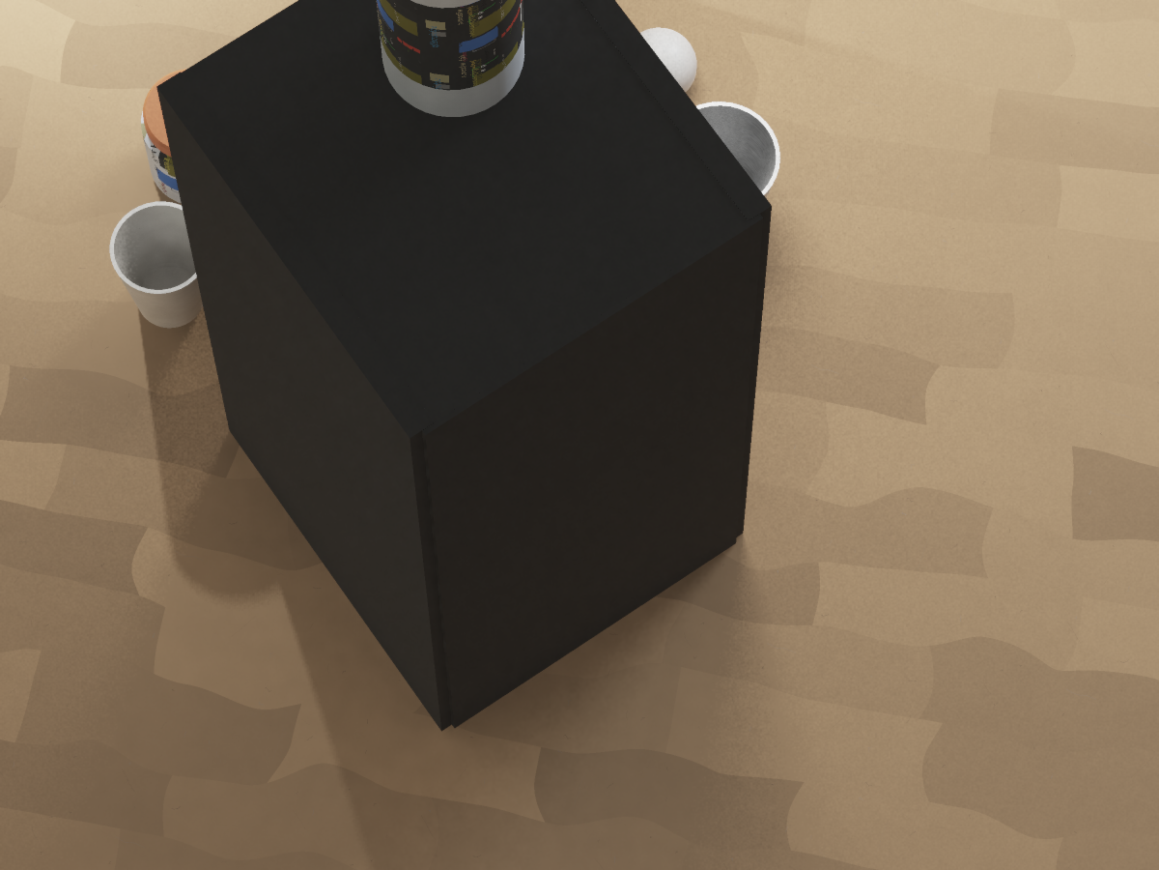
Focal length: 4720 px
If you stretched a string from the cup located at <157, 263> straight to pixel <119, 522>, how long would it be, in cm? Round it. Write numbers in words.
Twenty centimetres

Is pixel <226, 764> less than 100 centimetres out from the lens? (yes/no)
No

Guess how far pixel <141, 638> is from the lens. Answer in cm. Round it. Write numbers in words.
Three hundred forty-one centimetres

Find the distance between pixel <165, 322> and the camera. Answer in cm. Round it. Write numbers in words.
Three hundred forty-eight centimetres

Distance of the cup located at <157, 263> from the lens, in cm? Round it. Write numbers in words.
Three hundred fifty centimetres

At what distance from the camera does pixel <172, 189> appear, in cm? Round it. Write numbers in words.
Three hundred fifty-one centimetres

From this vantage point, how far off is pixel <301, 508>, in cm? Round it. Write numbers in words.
Three hundred thirty-seven centimetres

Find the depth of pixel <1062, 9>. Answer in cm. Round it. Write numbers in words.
Three hundred fifty-nine centimetres

